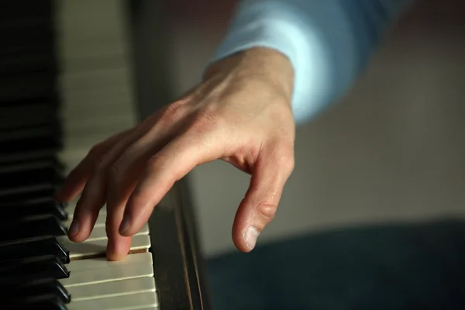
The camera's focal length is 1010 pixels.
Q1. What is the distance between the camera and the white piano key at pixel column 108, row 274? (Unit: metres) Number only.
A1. 0.540

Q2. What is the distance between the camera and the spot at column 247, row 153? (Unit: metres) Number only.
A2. 0.563

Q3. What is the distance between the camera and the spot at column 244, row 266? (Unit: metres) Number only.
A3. 0.773

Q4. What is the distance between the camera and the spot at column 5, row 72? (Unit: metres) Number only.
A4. 0.709

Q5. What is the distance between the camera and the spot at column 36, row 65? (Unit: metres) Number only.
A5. 0.716

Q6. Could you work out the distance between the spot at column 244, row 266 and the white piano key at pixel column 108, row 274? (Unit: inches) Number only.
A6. 9.6

